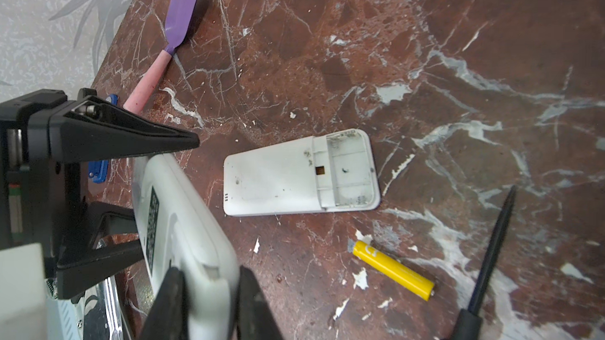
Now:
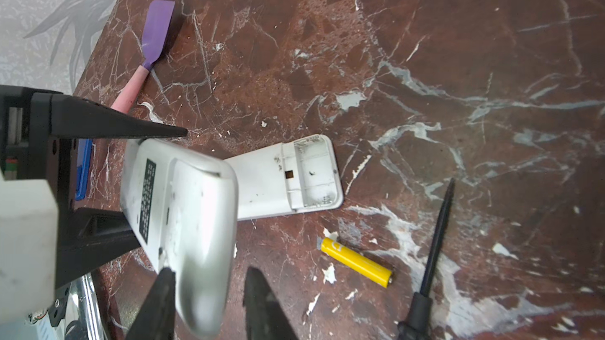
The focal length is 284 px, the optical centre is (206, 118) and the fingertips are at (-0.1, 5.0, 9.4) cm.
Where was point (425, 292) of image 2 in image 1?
[474, 310]
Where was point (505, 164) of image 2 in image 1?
[583, 173]
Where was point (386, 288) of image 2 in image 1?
[427, 300]
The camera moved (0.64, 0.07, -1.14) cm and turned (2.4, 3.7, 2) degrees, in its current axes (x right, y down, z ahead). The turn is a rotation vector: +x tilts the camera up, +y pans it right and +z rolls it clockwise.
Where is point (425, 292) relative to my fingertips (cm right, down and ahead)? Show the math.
In image 1: (474, 310)
Lens distortion: small
Corrected for the turn = (474, 310) rotated by (-2.4, -3.7, -2) degrees = (454, 307)
Disparity in x = 454 - 425 = 29 px
Pixels from centre = 454 - 206 = 248 px
Depth = (focal length × move right - pixels from centre × move ahead) / disparity = (284 × 0.64 - 248 × (-1.14)) / 29 = (181.76 - (-282.72)) / 29 = 464.48 / 29 = 16.0 cm
Right of the camera ≈ 12.4 cm
Down from the camera ≈ 9.2 cm
Offset = (right, down, depth) - fingertips = (12.4, 9.2, 16.0) - (-0.1, 5.0, 9.4) = (12.5, 4.2, 6.6) cm
Would closing now pinch that exact spot? no
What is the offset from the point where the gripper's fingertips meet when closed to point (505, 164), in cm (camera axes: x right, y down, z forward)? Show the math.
In image 1: (583, 173)
Lens distortion: small
Corrected for the turn = (583, 173) rotated by (-2.4, -3.7, -2) degrees = (541, 169)
Disparity in x = 541 - 505 = 36 px
Pixels from centre = 541 - 206 = 335 px
Depth = (focal length × move right - pixels from centre × move ahead) / disparity = (284 × 0.64 - 335 × (-1.14)) / 36 = (181.76 - (-381.9)) / 36 = 563.66 / 36 = 15.7 cm
Right of the camera ≈ 16.6 cm
Down from the camera ≈ 2.4 cm
Offset = (right, down, depth) - fingertips = (16.6, 2.4, 15.7) - (-0.1, 5.0, 9.4) = (16.7, -2.6, 6.3) cm
Would closing now pinch that exact spot? no
